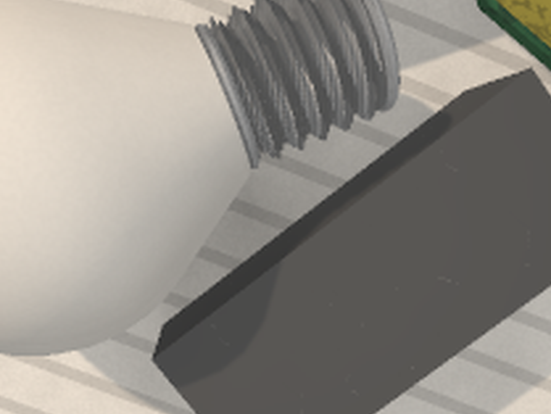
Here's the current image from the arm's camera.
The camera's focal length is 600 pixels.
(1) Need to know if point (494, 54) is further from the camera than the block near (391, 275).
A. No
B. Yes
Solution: B.
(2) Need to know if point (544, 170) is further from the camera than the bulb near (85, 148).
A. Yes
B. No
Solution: A.
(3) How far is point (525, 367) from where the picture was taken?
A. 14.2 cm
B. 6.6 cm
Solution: A.
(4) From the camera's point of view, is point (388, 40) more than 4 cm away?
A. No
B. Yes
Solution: B.
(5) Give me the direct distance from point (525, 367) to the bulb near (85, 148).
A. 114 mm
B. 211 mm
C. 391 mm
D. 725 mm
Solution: A.
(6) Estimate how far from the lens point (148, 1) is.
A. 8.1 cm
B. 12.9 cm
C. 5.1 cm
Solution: B.
